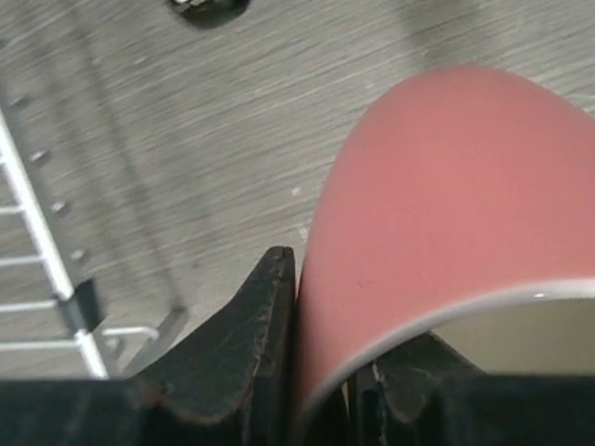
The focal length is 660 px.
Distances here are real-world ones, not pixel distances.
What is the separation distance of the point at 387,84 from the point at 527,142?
6.76 inches

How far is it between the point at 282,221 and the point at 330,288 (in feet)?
0.711

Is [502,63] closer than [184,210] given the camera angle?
Yes

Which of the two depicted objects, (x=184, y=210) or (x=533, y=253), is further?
(x=184, y=210)

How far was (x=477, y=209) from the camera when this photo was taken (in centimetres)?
9.2

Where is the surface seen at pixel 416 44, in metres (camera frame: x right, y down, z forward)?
(0.048, -0.072, 0.260)

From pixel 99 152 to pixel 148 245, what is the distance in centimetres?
5.4

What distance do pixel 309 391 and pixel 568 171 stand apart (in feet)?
0.165

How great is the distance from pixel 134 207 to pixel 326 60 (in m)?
0.127

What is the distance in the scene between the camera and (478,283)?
0.080 meters

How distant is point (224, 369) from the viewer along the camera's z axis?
0.084 m

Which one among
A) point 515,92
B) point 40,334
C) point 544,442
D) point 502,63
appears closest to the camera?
point 544,442

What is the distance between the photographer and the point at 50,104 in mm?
320

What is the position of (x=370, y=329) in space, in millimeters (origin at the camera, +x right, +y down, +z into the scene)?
(10, 14, 86)

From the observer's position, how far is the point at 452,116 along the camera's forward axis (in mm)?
118

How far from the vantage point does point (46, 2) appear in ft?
0.969

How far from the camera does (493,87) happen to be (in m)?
0.130

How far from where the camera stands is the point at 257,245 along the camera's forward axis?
326 millimetres

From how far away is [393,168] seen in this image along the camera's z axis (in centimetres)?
11.3

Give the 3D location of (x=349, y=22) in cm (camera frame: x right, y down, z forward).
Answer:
(2.1, -8.2, 26.3)

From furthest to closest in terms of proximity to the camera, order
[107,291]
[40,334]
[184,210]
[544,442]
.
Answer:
[40,334] → [107,291] → [184,210] → [544,442]

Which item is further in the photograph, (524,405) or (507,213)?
(507,213)

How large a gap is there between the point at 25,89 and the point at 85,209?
6.6 cm
